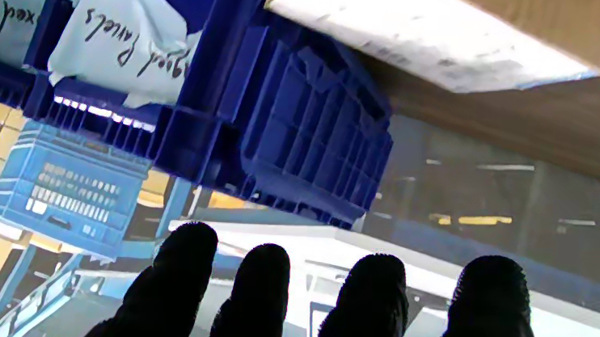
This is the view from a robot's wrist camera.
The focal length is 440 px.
distance from camera to the point at (500,24) (centimetres):
18.2
distance from camera to the point at (534,308) (centimetres):
53.4
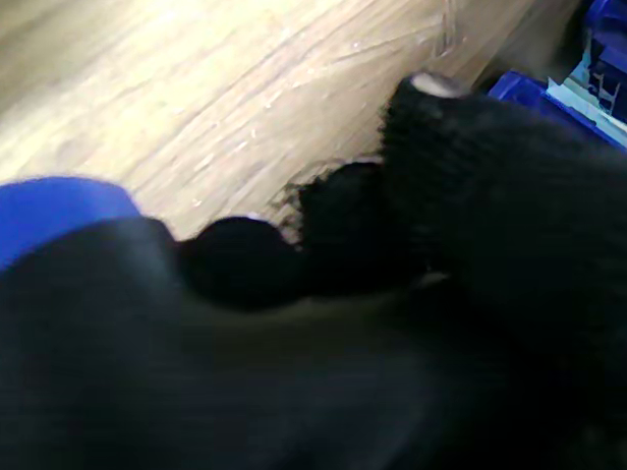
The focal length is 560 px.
distance from camera to the point at (215,102) (centimetres):
16.2
distance from camera to the point at (387,3) (centimetres):
19.0
